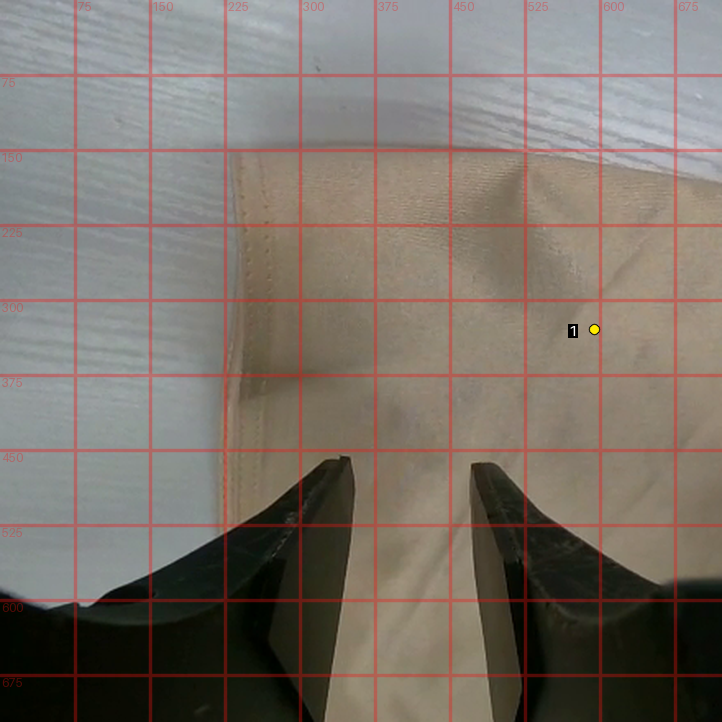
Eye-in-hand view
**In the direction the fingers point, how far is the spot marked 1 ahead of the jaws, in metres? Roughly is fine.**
The spot marked 1 is 0.06 m ahead.

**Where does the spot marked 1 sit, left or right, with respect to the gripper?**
The spot marked 1? right.

